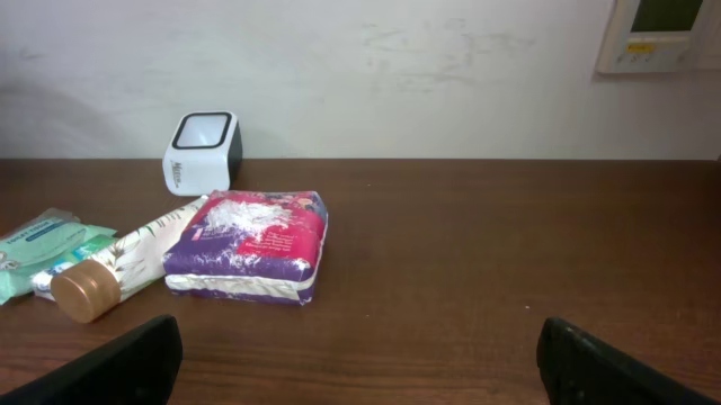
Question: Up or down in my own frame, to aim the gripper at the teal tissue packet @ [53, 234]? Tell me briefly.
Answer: Move down.

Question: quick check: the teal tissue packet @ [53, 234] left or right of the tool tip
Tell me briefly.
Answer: Left for the teal tissue packet @ [53, 234].

